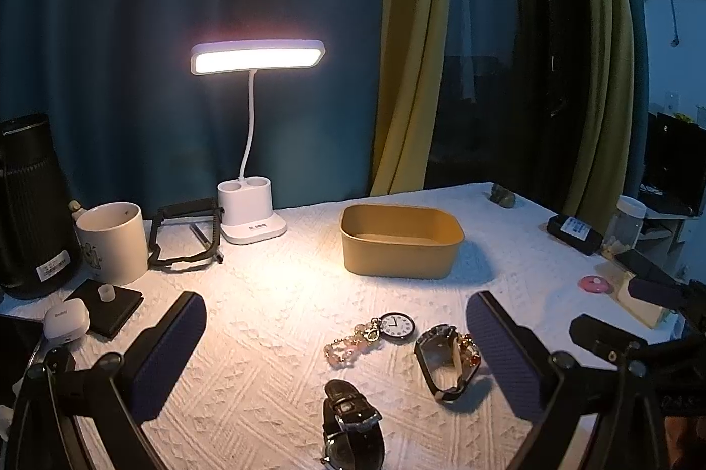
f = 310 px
Could you tell me the width of the tan plastic tub?
[1] 0.15 metres [2] 0.07 metres
-> [1]
depth of the cream mug
[1] 0.12 metres [2] 0.19 metres [3] 0.48 metres [4] 0.30 metres
-> [4]
Is the black-strap watch seen at (353, 454) nearer the camera than the tan plastic tub, or is it the reverse?
[1] the black-strap watch [2] the tan plastic tub
-> [1]
Kindly provide the distance between the cream mug seen at (110, 230) and the tan plastic tub seen at (418, 248).
[1] 0.37 metres [2] 0.64 metres
-> [1]
